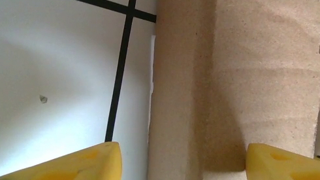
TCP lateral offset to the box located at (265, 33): right by 1.3 in
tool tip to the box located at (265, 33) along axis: 1.1 in
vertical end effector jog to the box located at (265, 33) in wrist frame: up by 1.4 in
